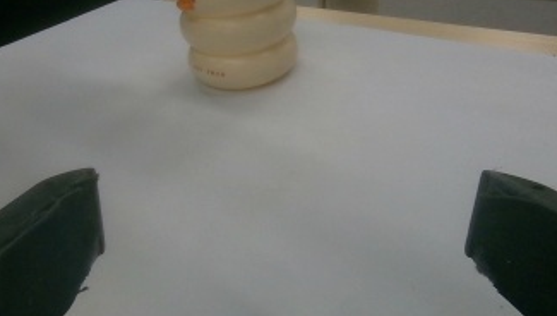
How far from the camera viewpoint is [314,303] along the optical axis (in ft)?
0.57

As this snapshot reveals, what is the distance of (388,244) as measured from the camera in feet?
0.65

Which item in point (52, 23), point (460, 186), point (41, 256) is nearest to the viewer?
point (41, 256)

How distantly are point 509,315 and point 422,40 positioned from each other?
0.28 m

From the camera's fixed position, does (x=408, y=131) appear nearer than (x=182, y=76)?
Yes

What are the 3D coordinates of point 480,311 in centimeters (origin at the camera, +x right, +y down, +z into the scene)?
(8.7, 6.6, 16.8)

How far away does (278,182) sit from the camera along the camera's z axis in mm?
237

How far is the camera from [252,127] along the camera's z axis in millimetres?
285

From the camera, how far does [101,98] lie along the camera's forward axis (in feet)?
1.10

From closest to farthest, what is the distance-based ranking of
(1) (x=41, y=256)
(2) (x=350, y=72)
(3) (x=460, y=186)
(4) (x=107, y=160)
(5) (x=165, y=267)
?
(1) (x=41, y=256)
(5) (x=165, y=267)
(3) (x=460, y=186)
(4) (x=107, y=160)
(2) (x=350, y=72)

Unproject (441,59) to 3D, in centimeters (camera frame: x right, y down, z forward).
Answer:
(14.7, -8.9, 34.8)

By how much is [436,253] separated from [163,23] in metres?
0.43

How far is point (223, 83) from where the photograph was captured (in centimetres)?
32.0

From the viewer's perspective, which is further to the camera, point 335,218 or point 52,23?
point 52,23

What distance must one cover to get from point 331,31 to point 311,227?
272 mm

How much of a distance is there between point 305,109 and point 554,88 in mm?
188

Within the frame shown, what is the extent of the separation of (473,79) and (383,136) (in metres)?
0.11

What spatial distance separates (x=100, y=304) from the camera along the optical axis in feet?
0.58

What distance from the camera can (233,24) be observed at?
28.8 cm

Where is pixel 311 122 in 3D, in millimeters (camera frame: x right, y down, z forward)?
(24, -27, 285)

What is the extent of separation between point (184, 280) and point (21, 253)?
0.455 ft

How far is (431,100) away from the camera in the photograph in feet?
0.98

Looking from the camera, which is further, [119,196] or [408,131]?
[408,131]
